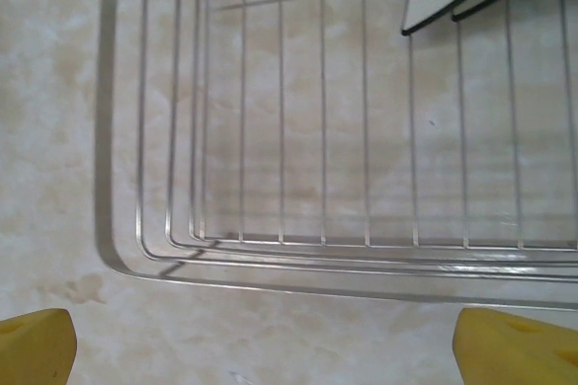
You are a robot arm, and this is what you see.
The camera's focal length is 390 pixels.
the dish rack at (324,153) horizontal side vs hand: right
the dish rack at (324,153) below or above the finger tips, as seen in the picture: above
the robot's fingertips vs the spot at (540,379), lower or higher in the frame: higher
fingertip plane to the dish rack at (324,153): 8.2 inches
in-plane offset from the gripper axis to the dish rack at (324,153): 1.9 inches to the right / 1.5 inches down
